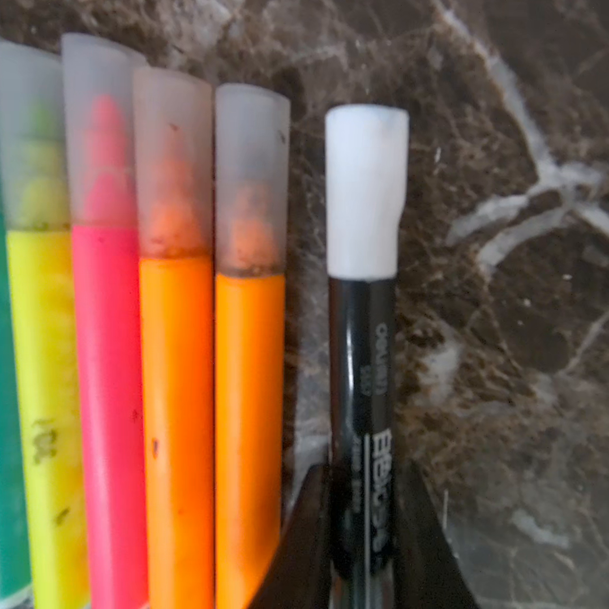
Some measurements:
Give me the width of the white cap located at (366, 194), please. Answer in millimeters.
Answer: 16 mm, roughly.
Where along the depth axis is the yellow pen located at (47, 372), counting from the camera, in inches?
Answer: Roughly 3.5 in.
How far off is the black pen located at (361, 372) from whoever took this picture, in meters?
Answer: It's 0.077 m away.
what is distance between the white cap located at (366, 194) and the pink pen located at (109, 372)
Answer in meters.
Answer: Somewhere around 0.071 m.
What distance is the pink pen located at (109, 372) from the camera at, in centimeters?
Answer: About 8.8 cm.
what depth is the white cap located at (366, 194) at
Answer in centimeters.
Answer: Depth: 7.3 cm.
